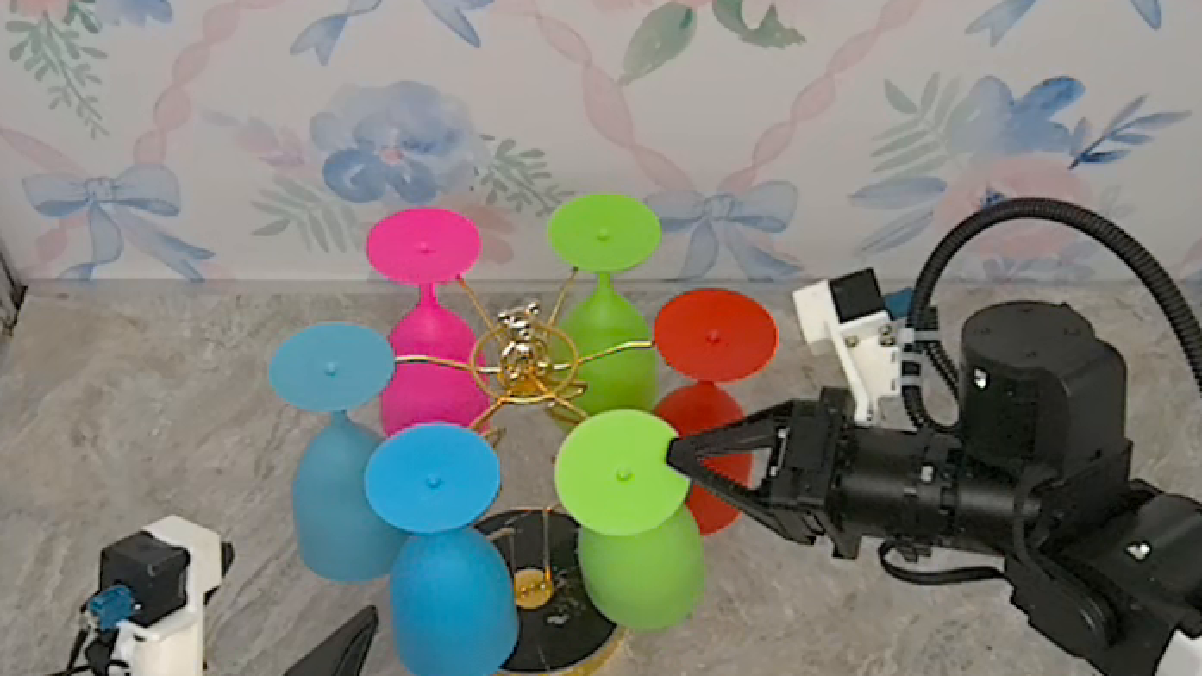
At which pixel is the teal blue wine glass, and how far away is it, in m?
(333, 369), 0.772 m
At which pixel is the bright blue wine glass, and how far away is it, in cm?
(454, 594), 77.4 cm
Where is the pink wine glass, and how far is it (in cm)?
(437, 371), 77.6 cm
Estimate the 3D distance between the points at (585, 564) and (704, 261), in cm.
53.3
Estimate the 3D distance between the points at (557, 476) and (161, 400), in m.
0.56
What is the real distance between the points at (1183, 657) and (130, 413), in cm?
88.9
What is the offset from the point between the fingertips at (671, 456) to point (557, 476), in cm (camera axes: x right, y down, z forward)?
-6.3, 1.2, 0.6
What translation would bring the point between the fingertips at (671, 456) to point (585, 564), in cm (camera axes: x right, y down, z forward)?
-4.4, 7.0, 9.5
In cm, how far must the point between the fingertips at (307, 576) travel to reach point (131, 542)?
13.4
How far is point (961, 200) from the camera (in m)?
1.20
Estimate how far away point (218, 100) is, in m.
1.11
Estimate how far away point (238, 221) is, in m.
1.21
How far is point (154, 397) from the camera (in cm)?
115.3
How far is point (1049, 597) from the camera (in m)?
0.56
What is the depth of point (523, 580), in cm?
100.6
